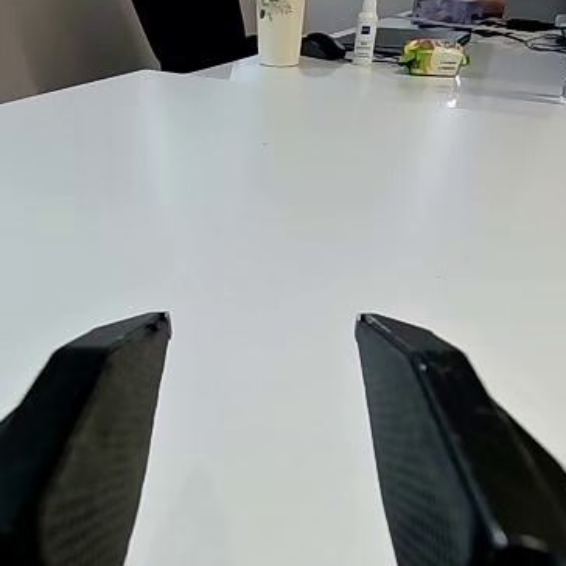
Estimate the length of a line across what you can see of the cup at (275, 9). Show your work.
True size ≈ 7.2 cm
Endpoints: (257, 9), (303, 9)
Size in pixels = 303 - 257 = 46 px
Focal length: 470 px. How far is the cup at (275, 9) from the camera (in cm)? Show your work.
Depth = focal length * true size / size in pixels = 470 * 7.2 / 46 = 73.6 cm
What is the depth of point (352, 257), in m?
0.280
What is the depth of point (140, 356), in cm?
8.4
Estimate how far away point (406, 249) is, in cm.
28.6
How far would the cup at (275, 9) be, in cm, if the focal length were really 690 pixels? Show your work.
Depth = focal length * true size / size in pixels = 690 * 7.2 / 46 = 108.0 cm
